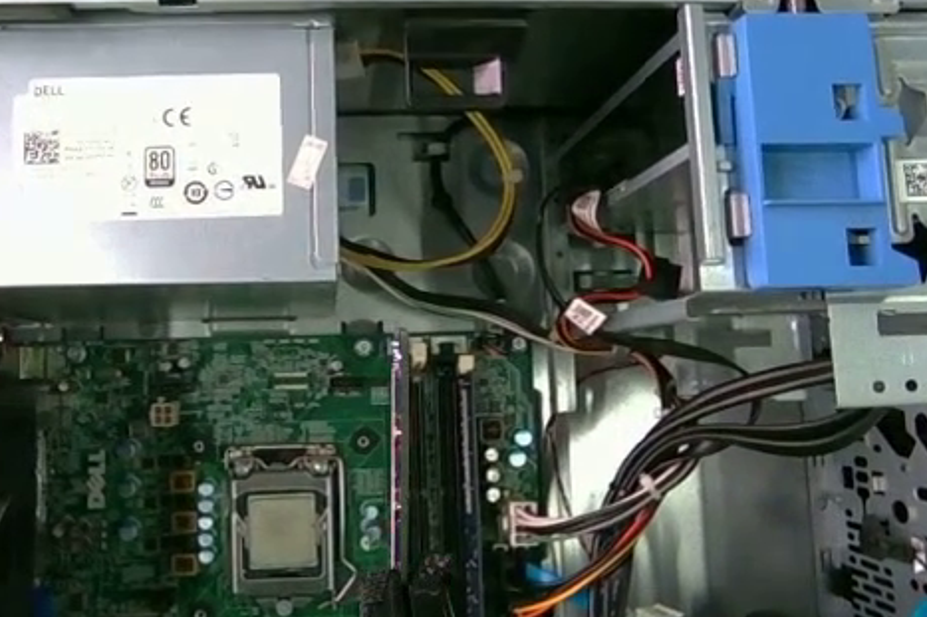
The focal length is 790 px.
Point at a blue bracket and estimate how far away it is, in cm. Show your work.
Position in the image: (806, 125)
Endpoints: (800, 14), (826, 288)
Size in the image = sqrt((826 - 800)**2 + (288 - 14)**2) = 275 px
Physical size ~ 8.1 cm
Distance = focal length * physical size / size in the image = 790 * 8.1 / 275 = 23.3 cm
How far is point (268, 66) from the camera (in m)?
0.232
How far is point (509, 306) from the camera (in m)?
0.368
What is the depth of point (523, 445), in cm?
35.8
